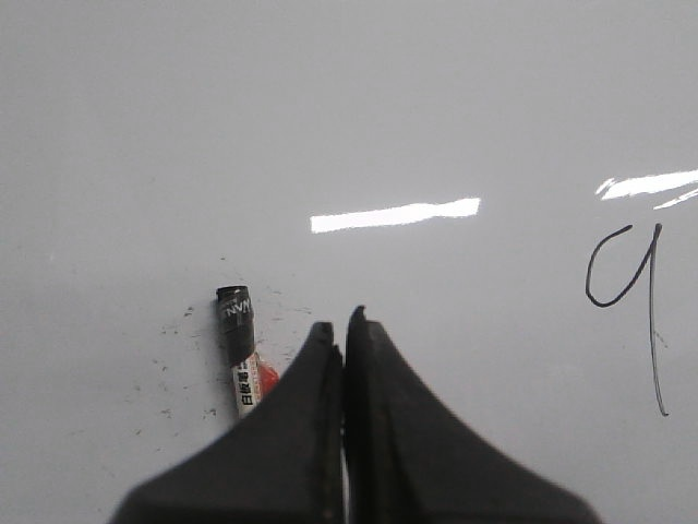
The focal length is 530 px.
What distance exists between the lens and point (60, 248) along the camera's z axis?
13.85 inches

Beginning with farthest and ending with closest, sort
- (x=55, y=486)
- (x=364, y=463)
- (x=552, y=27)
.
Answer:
(x=552, y=27) → (x=55, y=486) → (x=364, y=463)

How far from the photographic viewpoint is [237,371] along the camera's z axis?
1.105ft

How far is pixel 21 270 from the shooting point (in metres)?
0.349

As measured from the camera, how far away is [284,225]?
1.205ft

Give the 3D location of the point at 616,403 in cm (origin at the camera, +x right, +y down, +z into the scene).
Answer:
(19.4, 12.0, 39.1)

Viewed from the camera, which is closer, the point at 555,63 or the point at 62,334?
the point at 62,334

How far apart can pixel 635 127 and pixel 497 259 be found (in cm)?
14.1

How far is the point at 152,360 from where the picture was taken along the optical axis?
0.356 m

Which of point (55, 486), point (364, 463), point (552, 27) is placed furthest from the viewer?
point (552, 27)

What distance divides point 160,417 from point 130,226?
0.419 feet

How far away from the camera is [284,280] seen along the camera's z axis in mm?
367

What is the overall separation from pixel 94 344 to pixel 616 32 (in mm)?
423

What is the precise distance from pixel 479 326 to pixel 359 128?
6.46 inches

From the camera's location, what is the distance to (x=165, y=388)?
35.7 cm

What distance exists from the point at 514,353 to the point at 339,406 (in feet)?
1.014

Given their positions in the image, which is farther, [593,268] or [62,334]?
[593,268]

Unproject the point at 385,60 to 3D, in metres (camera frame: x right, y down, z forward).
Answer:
(0.025, -0.123, 0.374)

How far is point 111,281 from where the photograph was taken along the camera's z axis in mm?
355

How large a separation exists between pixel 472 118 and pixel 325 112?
105 mm

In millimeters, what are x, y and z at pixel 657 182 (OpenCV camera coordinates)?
(226, -40, 397)

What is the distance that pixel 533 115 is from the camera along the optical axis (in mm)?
386

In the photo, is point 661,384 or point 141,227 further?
point 661,384
